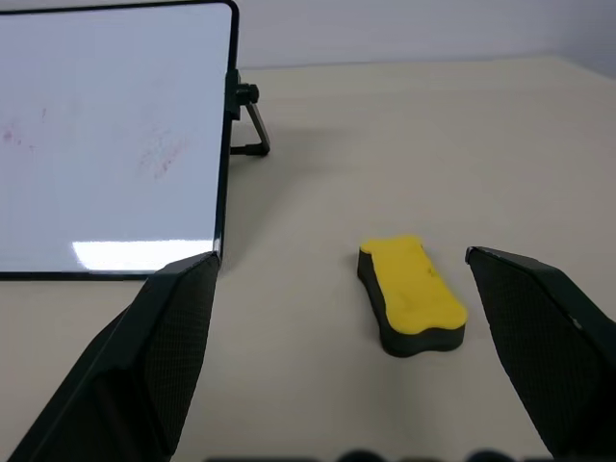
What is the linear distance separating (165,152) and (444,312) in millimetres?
193

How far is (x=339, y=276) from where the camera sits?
0.738 feet

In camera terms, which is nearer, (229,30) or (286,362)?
(286,362)

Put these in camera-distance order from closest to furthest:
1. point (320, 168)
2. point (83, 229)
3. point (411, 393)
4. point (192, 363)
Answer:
point (192, 363) → point (411, 393) → point (83, 229) → point (320, 168)

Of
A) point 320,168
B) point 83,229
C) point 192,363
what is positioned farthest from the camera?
point 320,168

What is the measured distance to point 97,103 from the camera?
259mm

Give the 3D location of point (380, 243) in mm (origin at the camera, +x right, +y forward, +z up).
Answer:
(45, 223, -7)

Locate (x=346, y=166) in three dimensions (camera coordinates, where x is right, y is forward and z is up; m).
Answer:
(0.038, 0.333, 0.057)

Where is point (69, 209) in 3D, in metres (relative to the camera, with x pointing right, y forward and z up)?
(-0.149, 0.241, 0.014)

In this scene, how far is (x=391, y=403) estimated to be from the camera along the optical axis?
0.161 m

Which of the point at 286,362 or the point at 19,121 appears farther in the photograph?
the point at 19,121

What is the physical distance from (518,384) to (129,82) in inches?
11.08

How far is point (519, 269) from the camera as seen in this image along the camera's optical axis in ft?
0.260

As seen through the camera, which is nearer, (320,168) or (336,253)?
(336,253)

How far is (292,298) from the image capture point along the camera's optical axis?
0.213 metres

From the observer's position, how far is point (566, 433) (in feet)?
0.218

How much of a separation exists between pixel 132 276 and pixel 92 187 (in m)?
0.067

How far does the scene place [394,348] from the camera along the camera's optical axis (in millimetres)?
180

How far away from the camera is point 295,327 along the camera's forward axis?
0.199m

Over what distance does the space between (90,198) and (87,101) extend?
7.2cm

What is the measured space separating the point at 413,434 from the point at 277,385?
6.1cm

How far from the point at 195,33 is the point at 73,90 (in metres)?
0.095

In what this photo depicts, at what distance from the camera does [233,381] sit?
0.176 meters
